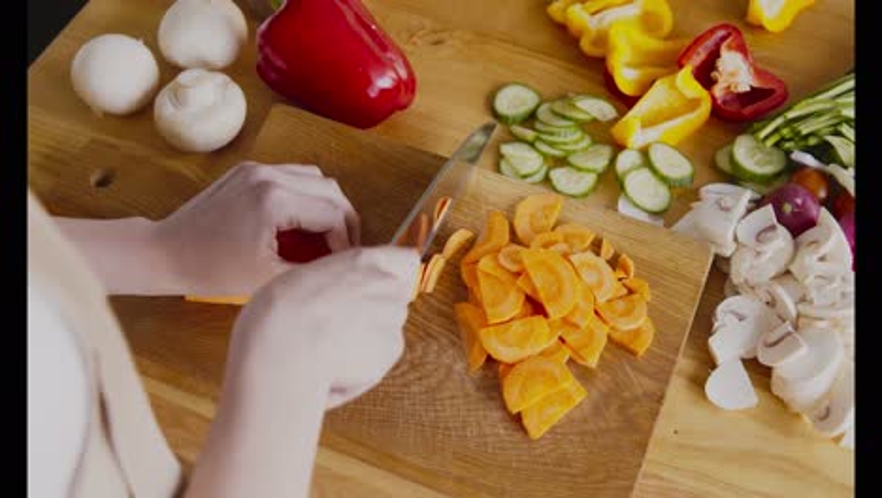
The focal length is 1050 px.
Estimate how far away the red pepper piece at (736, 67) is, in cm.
63.6
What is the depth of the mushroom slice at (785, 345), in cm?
54.1
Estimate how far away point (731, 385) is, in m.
0.55
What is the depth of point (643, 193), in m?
0.61
